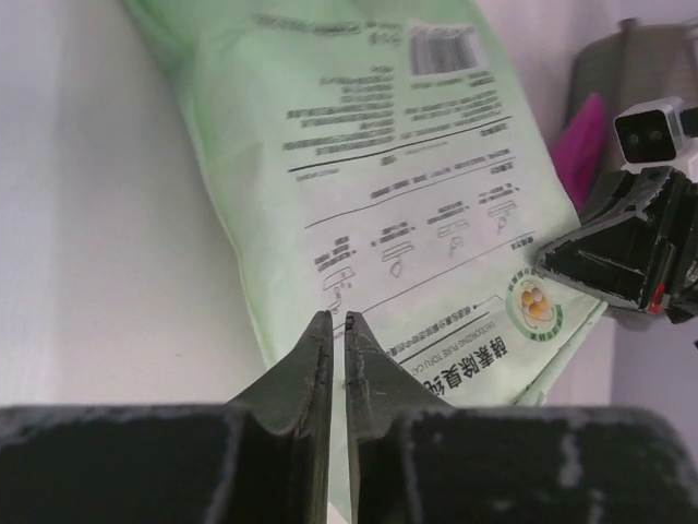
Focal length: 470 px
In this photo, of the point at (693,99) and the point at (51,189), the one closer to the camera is the point at (51,189).
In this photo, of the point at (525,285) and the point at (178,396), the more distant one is the point at (525,285).
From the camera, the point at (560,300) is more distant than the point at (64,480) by 0.28 meters.
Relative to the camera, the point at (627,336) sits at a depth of 0.78 meters.
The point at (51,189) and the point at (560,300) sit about 0.29 meters from each other.
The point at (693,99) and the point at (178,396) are 0.69 meters apart.
